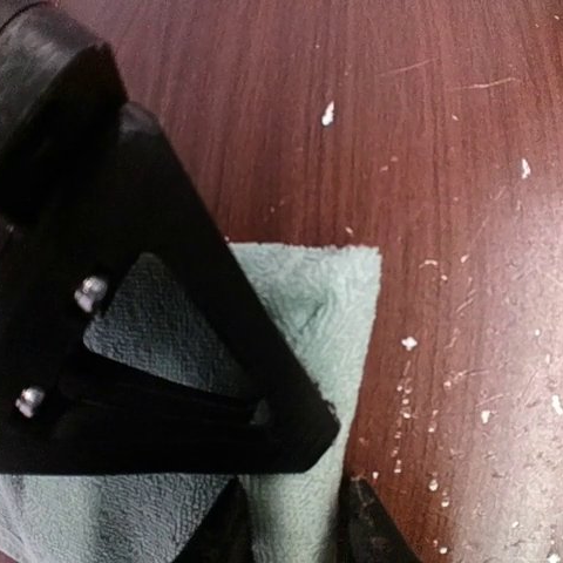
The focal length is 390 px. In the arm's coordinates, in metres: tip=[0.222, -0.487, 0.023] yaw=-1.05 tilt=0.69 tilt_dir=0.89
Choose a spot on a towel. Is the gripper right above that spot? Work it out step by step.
Towel: at (319, 292)
Where the gripper would land: (298, 496)
Error right in the image: about 0.004 m
Error up in the image: about 0.054 m
Image right, in the arm's axes = (cos(yaw), sin(yaw)) = (cos(-1.05), sin(-1.05)) = (0.498, -0.867)
Image up, in the arm's axes = (-sin(yaw), cos(yaw)) = (0.867, 0.498)
Move = error right * image right + error up * image up = 0.004 * (0.498, -0.867) + 0.054 * (0.867, 0.498) = (0.049, 0.023) m
Target = tip + move = (0.222, -0.487) + (0.049, 0.023) = (0.271, -0.464) m
Distance to move = sqrt(0.049^2 + 0.023^2) = 0.054 m
Lined up (within 0.02 m)? 0.054 >= 0.02, so no
